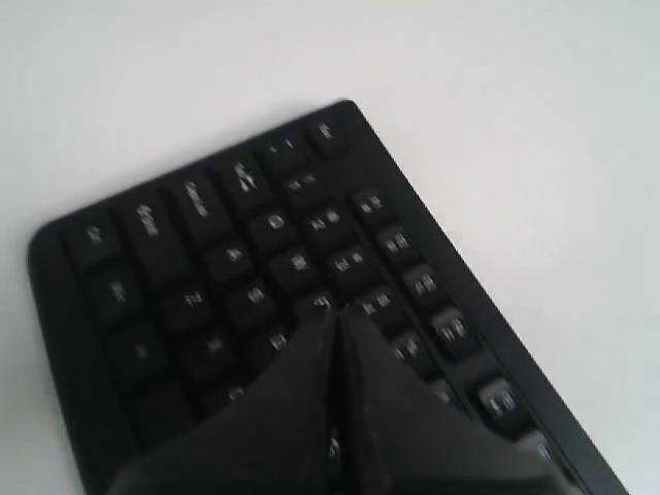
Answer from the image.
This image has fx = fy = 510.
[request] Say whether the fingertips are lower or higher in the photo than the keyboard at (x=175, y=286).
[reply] Lower
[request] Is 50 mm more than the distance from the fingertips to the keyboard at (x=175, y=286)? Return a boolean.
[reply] False
